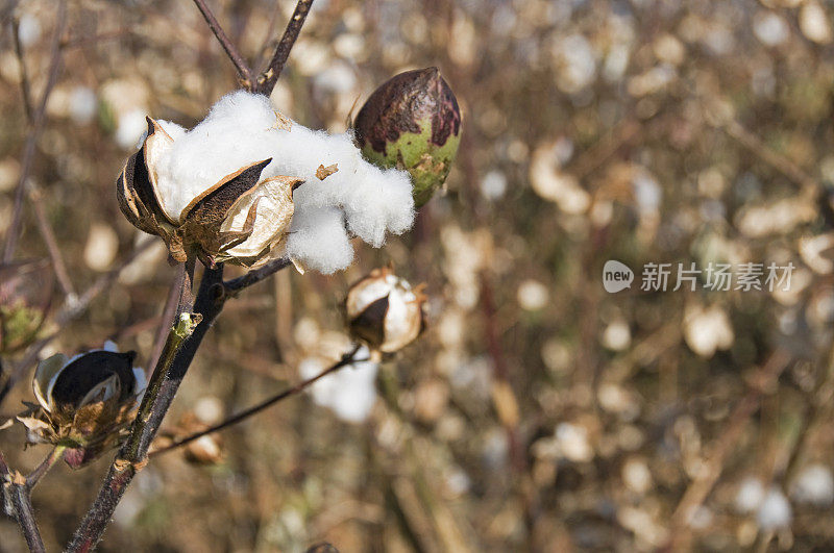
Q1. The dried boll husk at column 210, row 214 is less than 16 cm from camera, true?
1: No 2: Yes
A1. 1

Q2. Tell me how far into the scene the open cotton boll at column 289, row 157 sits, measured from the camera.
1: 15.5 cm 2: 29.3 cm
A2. 2

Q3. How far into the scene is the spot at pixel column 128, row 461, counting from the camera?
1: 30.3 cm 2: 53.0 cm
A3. 1

